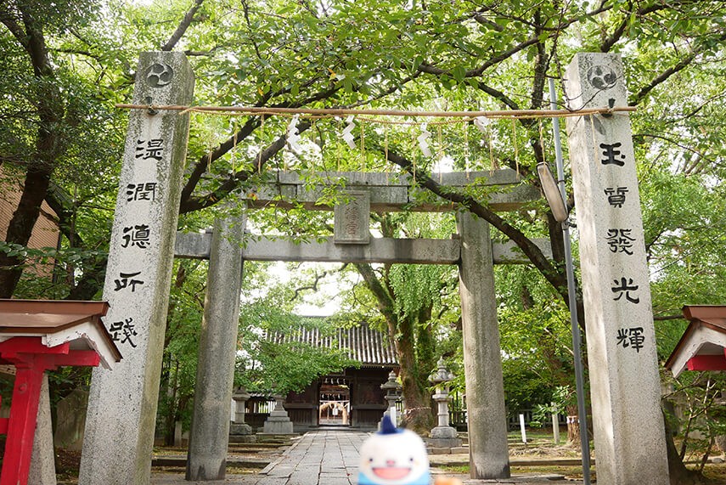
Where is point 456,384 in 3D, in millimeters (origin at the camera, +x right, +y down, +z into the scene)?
(2076, 3150, 12403)

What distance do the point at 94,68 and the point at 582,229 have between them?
8510mm

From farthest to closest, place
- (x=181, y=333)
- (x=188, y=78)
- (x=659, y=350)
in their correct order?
(x=181, y=333) → (x=659, y=350) → (x=188, y=78)

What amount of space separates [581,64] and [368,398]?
2706cm

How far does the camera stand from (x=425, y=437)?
20222mm

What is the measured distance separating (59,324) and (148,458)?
232cm

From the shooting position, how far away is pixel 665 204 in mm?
9564

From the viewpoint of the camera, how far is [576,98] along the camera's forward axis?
6.24m

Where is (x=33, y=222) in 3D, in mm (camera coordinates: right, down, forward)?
(-4573, -269, 7875)

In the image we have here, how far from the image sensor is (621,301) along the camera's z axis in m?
5.48

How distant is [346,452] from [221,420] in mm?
6355

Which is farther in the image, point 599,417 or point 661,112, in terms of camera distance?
point 661,112

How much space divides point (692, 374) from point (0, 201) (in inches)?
588

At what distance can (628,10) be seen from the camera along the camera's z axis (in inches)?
270

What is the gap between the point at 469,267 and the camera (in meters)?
10.7

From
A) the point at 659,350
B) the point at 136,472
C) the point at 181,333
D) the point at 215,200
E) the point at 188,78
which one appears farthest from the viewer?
the point at 181,333

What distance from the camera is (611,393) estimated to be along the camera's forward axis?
519 cm

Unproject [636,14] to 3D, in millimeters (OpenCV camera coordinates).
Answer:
(2991, -2487, 6156)

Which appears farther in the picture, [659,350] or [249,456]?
[249,456]

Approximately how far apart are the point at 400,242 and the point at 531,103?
3.51m

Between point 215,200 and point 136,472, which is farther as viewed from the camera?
point 215,200

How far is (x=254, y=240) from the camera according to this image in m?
10.6

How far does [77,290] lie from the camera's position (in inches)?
303
